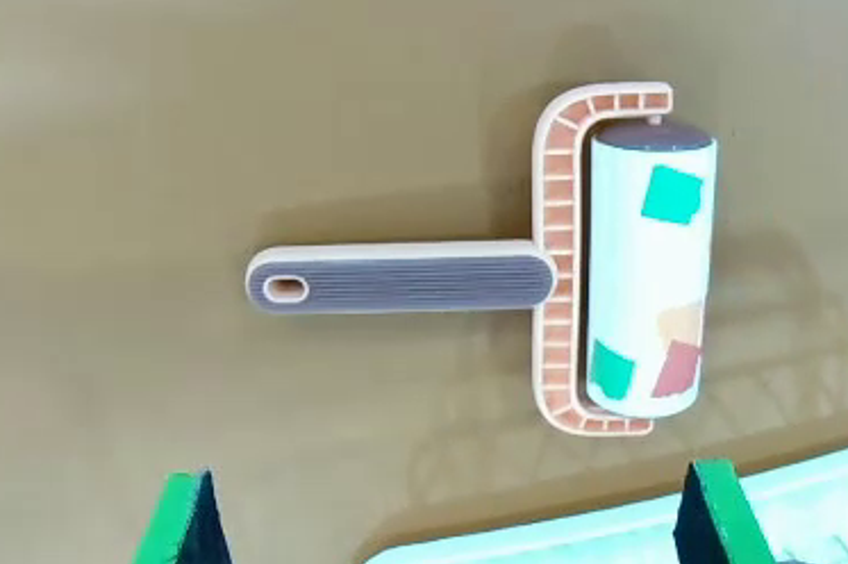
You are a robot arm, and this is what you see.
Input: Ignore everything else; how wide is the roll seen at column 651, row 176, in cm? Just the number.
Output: 4.3
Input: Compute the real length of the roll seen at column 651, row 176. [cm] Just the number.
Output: 10.8
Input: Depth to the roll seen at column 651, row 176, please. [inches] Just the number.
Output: 10.2
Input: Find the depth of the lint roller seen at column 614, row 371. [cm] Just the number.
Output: 29.2
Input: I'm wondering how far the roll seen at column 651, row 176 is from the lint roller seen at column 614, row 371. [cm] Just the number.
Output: 7.5
